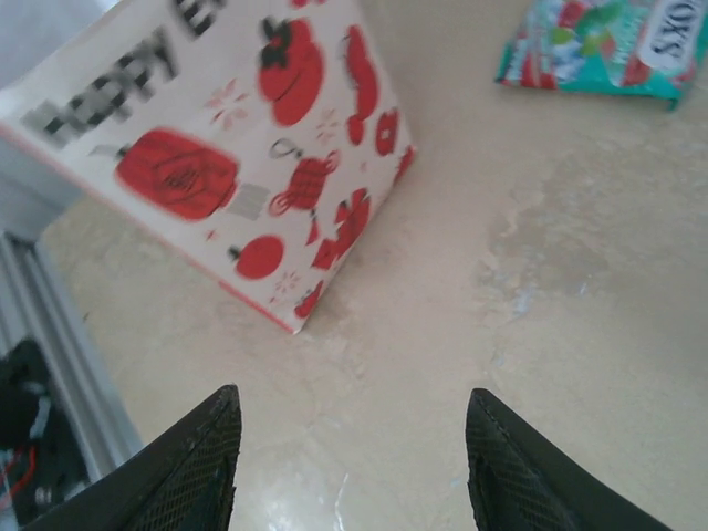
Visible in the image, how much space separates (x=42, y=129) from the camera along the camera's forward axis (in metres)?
0.178

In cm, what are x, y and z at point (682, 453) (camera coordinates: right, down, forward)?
(19.2, 11.0, 25.1)

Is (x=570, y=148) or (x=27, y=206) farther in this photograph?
(x=27, y=206)

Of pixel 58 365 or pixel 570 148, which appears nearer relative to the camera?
pixel 570 148

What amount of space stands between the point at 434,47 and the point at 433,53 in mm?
11

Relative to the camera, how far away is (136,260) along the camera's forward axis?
1.619 feet

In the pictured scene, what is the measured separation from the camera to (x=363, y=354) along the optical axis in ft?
1.140

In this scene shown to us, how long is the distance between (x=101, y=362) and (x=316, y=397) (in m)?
0.252

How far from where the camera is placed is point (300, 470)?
326 mm

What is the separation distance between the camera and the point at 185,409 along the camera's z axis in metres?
0.386

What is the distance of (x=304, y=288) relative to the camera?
33.9 centimetres

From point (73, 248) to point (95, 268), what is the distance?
6.4cm

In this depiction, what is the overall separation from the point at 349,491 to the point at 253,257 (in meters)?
0.178

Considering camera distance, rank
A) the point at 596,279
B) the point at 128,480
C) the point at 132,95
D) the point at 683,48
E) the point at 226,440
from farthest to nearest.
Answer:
1. the point at 683,48
2. the point at 596,279
3. the point at 132,95
4. the point at 226,440
5. the point at 128,480

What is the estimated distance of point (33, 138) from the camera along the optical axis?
17.9cm

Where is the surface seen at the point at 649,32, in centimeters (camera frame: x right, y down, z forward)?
(23.8, -18.3, 34.4)

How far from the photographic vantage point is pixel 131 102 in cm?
18.8

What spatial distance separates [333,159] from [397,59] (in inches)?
9.78

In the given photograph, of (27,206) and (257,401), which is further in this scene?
(27,206)

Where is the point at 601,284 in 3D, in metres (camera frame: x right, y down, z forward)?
(0.176, 0.016, 0.306)

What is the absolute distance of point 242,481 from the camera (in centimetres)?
33.8

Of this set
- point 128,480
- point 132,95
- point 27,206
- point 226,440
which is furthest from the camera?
point 27,206

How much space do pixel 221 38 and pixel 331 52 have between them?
0.272 ft
